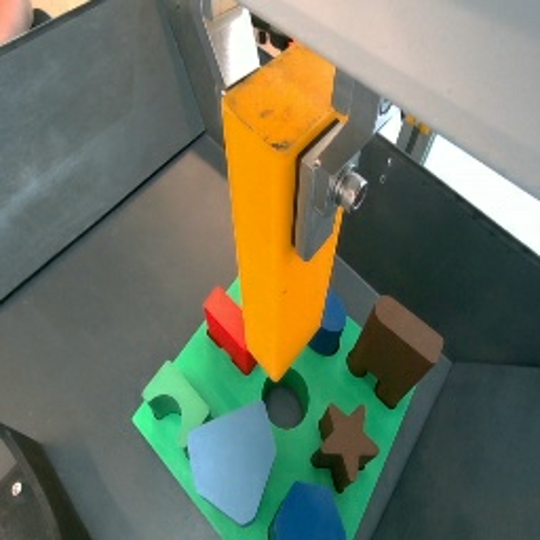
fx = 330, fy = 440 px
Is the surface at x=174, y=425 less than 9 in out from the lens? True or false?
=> False.
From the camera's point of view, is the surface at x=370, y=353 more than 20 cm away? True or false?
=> True.
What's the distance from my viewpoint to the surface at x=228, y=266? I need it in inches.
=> Roughly 19.3 in.
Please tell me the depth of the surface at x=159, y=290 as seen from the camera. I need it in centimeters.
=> It's about 47.0 cm away.
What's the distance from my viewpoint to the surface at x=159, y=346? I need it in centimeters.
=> It's about 43.6 cm away.
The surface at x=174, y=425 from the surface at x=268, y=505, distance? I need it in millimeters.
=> It's about 116 mm.
